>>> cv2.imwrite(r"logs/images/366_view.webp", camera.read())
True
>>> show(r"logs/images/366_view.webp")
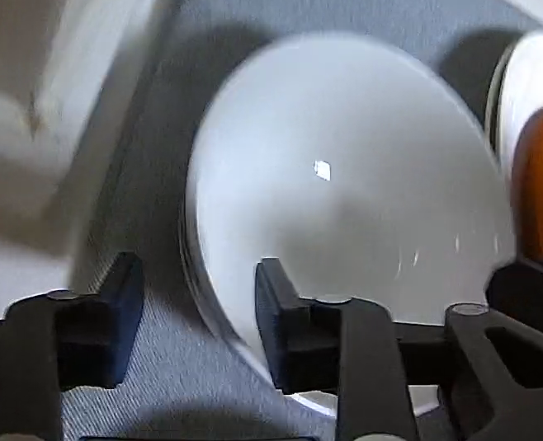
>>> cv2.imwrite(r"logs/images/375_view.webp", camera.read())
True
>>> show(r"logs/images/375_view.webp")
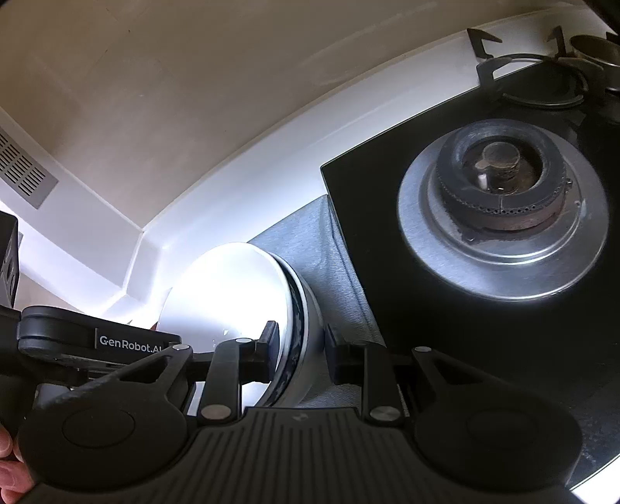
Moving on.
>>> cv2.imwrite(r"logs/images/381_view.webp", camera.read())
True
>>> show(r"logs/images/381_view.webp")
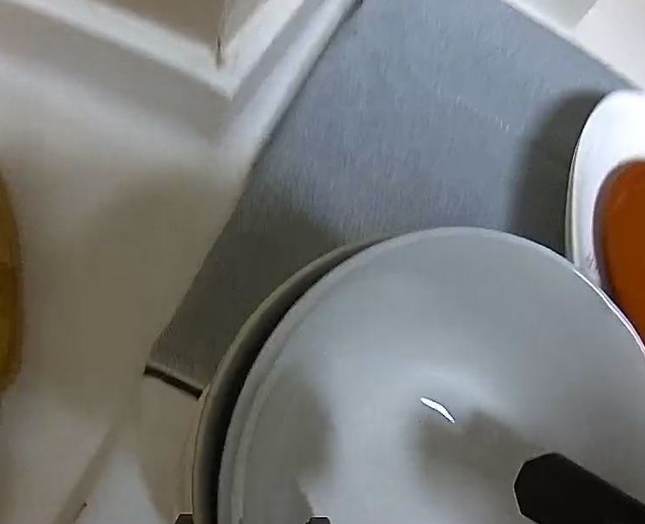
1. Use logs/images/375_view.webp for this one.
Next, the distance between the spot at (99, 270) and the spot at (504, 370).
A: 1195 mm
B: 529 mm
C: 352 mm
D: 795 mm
B
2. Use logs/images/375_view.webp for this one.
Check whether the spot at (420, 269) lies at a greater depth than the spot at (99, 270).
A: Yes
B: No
B
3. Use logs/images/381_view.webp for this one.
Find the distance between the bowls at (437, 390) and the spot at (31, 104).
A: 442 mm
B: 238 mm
B
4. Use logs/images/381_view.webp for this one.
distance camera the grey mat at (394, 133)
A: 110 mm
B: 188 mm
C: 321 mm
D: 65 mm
C
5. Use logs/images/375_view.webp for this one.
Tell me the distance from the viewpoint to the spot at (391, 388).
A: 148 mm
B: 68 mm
B
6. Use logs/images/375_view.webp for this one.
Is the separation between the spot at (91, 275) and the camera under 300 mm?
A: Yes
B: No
B
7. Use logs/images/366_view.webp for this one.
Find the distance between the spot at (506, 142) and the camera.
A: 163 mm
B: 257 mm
B
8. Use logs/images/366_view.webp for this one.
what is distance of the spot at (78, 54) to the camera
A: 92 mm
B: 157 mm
B
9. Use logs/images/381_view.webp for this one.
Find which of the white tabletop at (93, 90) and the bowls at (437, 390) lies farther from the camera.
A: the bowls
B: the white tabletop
B
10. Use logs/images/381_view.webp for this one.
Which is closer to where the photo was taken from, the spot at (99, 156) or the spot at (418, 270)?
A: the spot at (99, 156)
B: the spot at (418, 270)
B
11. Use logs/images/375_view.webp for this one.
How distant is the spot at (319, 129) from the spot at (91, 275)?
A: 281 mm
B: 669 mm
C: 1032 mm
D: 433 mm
D
